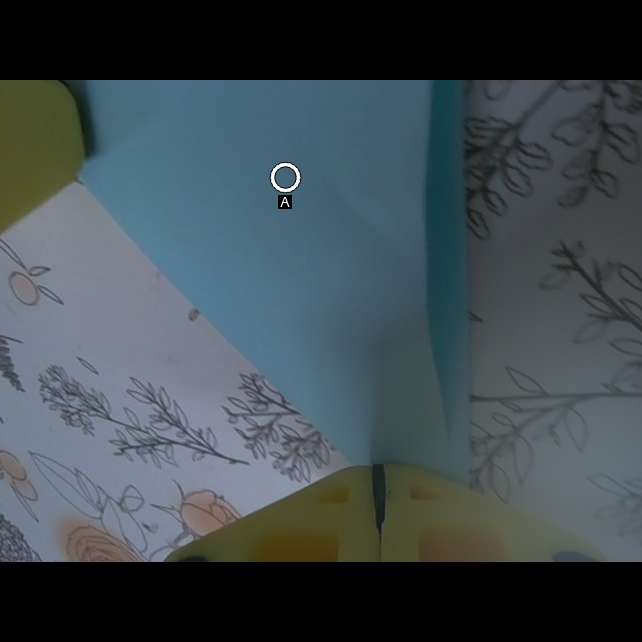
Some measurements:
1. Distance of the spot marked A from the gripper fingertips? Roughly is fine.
6 centimeters
